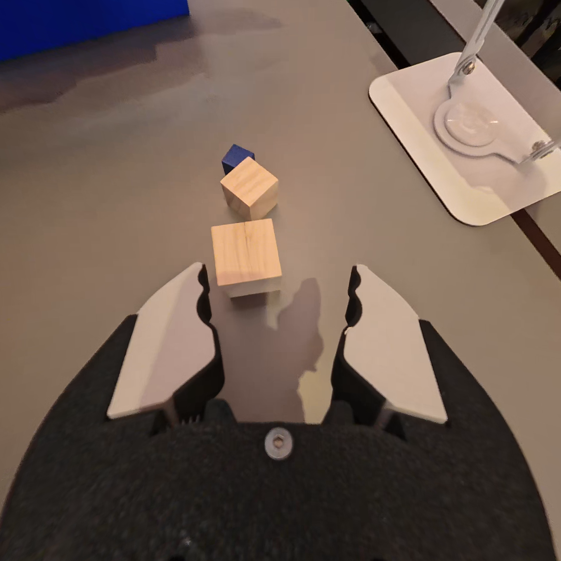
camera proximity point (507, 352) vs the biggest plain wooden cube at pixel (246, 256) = the biggest plain wooden cube at pixel (246, 256)
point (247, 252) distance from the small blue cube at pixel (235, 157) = 11.7 centimetres
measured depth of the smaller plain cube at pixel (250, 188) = 21.6 centimetres
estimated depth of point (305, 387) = 20.9 centimetres
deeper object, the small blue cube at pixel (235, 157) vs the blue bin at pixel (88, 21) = the blue bin
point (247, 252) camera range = 18.8 centimetres
